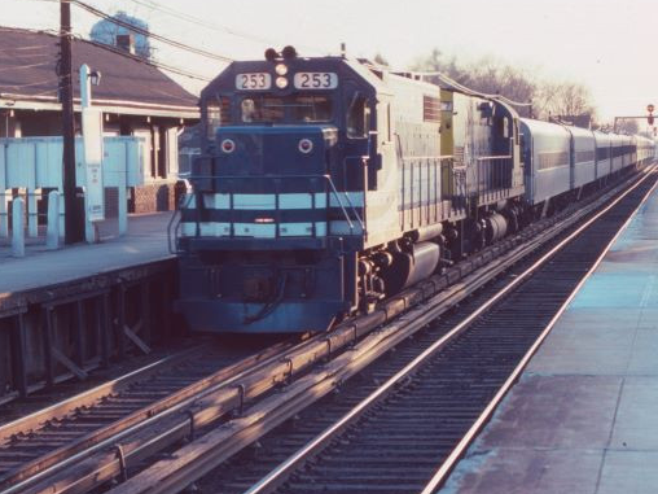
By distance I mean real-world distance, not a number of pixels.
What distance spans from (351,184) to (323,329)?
1.86 m

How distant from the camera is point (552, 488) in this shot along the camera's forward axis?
8758 millimetres

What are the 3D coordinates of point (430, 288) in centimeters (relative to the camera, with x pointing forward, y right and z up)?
(2182, 168, -69)

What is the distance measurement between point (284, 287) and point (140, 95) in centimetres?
2840

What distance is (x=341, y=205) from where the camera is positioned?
1610cm

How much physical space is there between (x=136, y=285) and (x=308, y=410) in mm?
4902

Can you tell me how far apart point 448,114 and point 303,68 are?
271 inches

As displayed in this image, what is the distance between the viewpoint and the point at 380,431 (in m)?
11.7

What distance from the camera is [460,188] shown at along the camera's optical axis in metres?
24.2

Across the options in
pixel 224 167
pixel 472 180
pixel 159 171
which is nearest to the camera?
pixel 224 167

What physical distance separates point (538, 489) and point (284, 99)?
9461 mm

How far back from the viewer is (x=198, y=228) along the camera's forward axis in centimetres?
1629

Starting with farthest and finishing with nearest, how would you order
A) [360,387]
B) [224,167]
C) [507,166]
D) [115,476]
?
1. [507,166]
2. [224,167]
3. [360,387]
4. [115,476]

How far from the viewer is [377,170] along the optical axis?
1692 cm

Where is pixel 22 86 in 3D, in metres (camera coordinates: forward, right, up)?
(36.10, -8.16, 4.31)

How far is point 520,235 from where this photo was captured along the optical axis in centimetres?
3551

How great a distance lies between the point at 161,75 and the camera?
5352cm

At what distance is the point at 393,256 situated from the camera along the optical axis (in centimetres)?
1952

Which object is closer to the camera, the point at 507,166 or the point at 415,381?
the point at 415,381

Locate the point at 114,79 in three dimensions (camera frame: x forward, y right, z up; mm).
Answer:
(45212, -7195, 5644)

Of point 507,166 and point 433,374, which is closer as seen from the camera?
point 433,374

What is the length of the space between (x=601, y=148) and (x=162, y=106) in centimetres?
2966

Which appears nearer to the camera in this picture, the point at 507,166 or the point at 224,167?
the point at 224,167
